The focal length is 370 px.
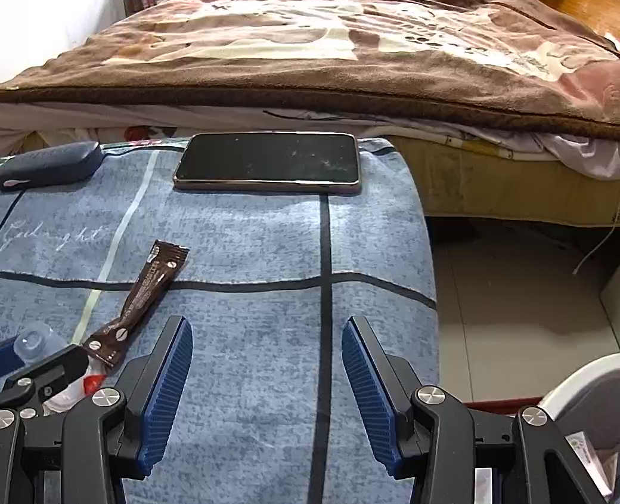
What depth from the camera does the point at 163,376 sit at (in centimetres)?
8.5

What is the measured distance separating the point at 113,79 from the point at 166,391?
690mm

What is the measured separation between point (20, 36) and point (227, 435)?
1.91 metres

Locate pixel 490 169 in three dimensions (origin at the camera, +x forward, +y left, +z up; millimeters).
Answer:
(613, -338, 147)

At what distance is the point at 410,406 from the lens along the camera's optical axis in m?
0.08

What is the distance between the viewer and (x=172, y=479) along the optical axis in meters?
0.14

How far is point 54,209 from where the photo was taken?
27.7 centimetres

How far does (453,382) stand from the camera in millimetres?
701

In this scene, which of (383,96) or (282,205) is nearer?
(282,205)

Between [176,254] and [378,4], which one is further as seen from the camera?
[378,4]

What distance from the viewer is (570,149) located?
0.56m

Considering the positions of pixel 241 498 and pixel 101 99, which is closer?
pixel 241 498

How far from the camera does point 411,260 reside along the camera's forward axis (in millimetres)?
242

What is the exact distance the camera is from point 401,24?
1.03 meters

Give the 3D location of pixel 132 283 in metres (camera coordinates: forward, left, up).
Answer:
(0.224, 0.117, -0.022)

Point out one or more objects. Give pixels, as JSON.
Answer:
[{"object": "bed", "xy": [332, 61]}]

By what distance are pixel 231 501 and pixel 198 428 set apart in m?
0.04

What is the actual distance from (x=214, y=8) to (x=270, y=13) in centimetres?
35.5
